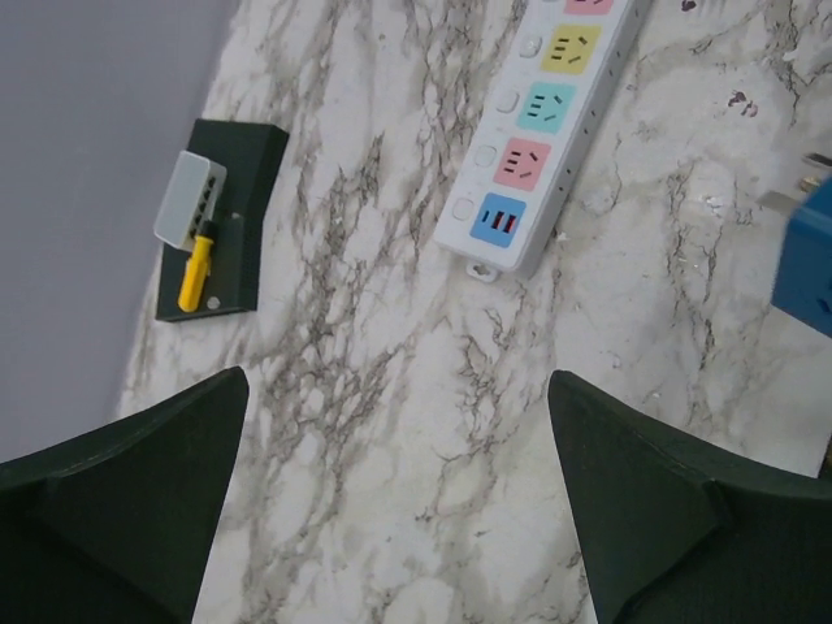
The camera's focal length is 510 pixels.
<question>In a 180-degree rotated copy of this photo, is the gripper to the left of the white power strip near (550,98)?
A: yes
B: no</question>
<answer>B</answer>
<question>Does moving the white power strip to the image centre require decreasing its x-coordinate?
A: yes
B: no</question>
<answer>A</answer>
